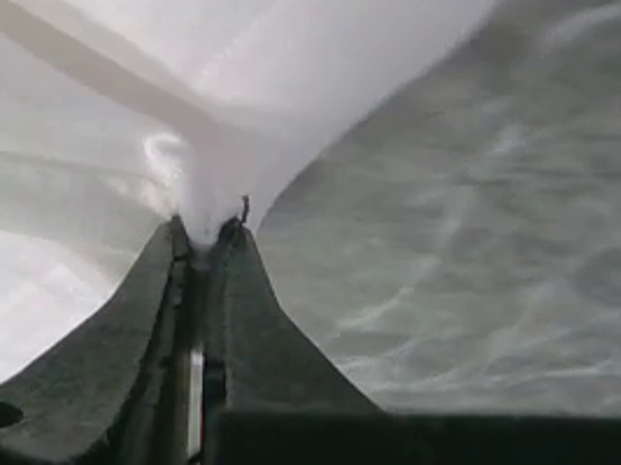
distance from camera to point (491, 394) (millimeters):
280
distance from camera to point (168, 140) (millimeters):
185
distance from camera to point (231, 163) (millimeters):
192
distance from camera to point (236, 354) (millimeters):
92
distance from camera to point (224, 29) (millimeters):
165
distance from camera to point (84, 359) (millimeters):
90
